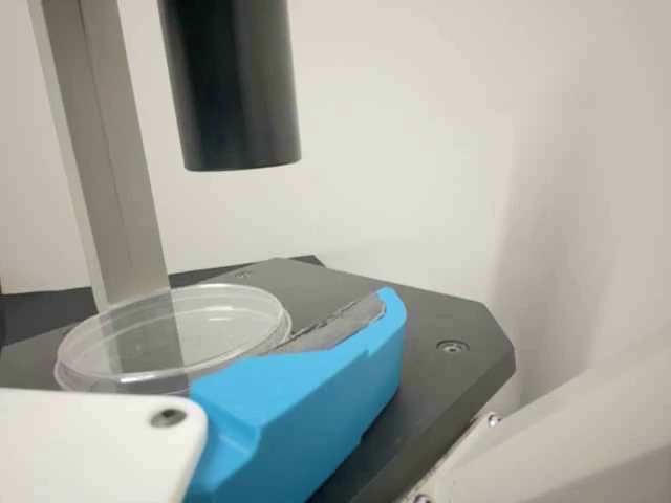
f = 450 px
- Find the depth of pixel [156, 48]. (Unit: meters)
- Approximately 0.638 meters.
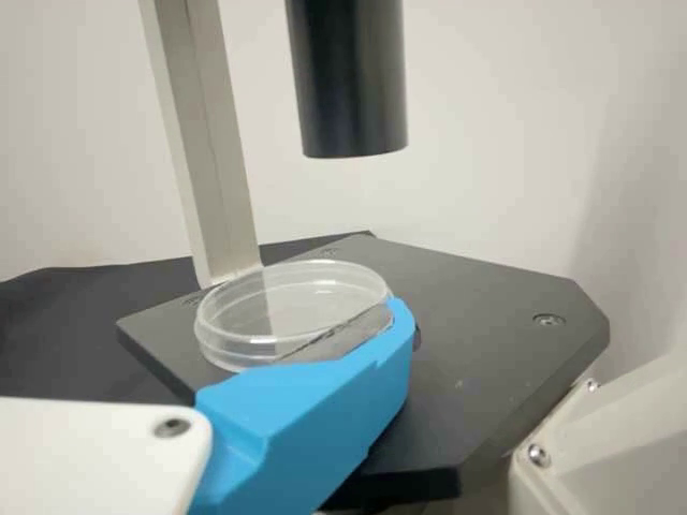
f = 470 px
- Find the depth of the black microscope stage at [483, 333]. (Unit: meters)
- Approximately 0.179 meters.
